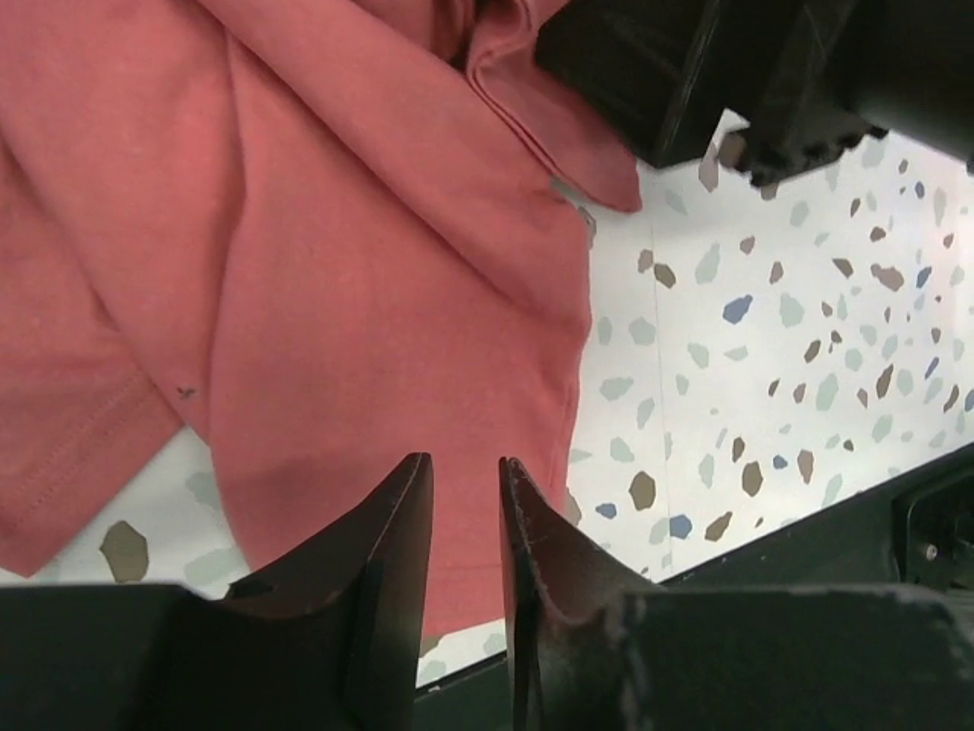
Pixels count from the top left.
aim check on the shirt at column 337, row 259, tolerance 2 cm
No.
